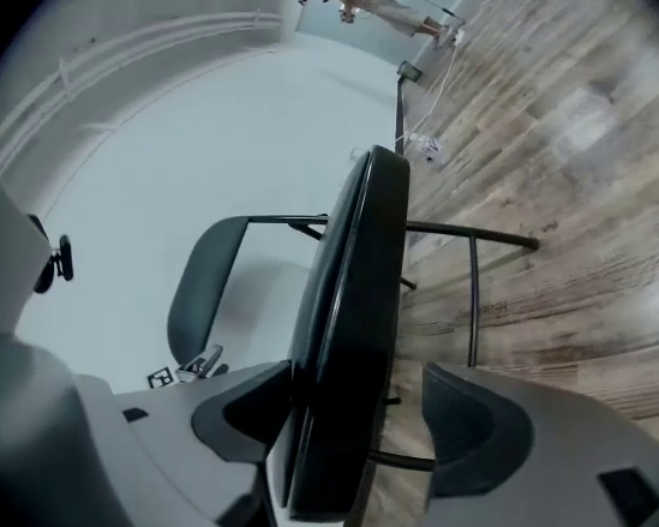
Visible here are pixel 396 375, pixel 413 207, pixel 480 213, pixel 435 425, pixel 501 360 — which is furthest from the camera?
pixel 413 207

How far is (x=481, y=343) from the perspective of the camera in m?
0.316

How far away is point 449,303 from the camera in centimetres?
46.8

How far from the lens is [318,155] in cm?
94.0

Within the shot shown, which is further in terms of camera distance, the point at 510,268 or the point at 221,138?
the point at 221,138

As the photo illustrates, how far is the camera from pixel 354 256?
0.101 meters

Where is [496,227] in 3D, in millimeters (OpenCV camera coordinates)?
(433, -101, 359)

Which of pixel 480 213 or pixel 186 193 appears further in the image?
pixel 186 193

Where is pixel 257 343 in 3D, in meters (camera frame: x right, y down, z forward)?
(-0.267, 0.290, 0.612)

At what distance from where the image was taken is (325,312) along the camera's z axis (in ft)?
0.314

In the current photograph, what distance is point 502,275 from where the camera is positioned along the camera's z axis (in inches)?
12.49

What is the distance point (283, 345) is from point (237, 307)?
0.222 meters

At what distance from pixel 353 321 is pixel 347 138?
128.9cm

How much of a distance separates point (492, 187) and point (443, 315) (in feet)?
1.360

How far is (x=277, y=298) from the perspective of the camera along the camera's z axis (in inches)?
26.80

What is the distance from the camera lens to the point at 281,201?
2.564 ft

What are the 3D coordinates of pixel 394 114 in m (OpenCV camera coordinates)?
(0.583, -1.441, 1.400)

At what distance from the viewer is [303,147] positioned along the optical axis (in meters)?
0.939

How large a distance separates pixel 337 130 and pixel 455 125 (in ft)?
2.455

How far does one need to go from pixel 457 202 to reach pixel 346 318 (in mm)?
663

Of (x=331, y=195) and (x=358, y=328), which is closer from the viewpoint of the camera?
(x=358, y=328)

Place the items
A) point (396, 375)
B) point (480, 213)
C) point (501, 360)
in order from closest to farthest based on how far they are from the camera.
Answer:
point (501, 360)
point (480, 213)
point (396, 375)

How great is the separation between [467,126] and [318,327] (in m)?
0.923
